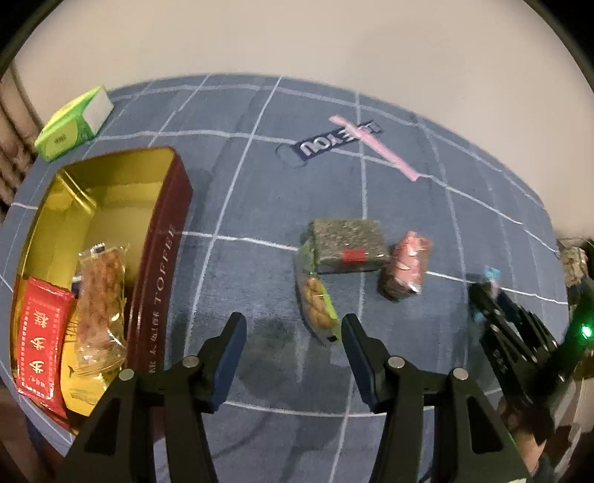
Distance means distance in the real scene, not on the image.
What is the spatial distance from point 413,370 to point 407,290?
98 mm

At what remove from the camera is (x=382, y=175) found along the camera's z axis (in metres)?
0.23

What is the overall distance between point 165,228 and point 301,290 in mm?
108

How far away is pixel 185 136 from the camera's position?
0.22 m

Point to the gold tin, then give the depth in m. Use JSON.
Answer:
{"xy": [111, 193], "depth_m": 0.183}

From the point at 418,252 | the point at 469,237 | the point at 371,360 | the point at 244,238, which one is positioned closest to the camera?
the point at 371,360

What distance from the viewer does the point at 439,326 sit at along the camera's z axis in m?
0.17

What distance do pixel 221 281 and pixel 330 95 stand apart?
1.018 ft

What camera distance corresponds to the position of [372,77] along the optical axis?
269 millimetres

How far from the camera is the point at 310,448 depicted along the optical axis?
0.13 meters

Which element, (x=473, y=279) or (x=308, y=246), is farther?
(x=473, y=279)

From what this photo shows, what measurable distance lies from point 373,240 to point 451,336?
0.13 m

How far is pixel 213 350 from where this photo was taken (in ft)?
0.26

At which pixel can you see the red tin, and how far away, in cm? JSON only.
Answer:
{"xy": [163, 267], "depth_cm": 14.8}

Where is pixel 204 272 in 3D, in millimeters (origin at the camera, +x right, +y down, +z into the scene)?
(-69, 12, 169)

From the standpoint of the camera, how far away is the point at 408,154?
0.25 m

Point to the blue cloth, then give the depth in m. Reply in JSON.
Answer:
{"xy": [260, 193], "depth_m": 0.201}

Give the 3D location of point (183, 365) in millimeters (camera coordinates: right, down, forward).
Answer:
(-40, 39, 69)

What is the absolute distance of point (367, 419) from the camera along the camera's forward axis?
0.453 feet

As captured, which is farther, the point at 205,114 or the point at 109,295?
the point at 205,114
